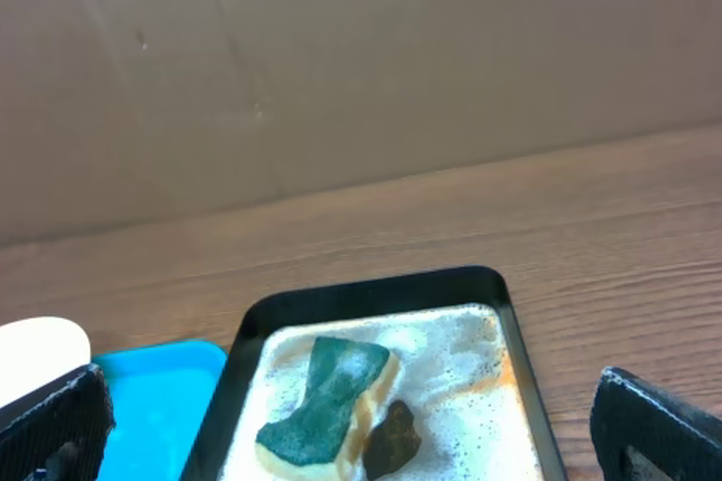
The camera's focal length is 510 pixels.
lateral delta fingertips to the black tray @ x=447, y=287 0.071 m right
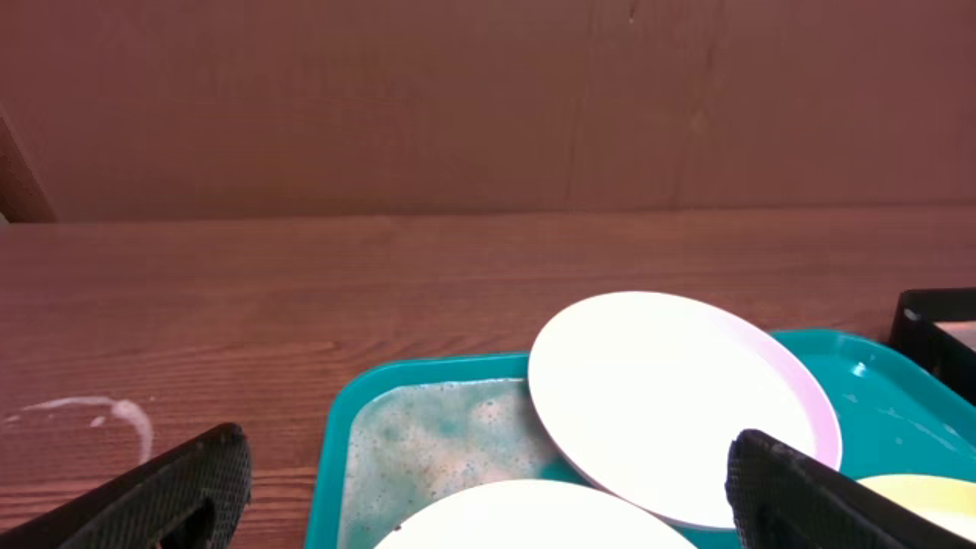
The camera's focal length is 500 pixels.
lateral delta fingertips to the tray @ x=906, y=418 0.279 m right
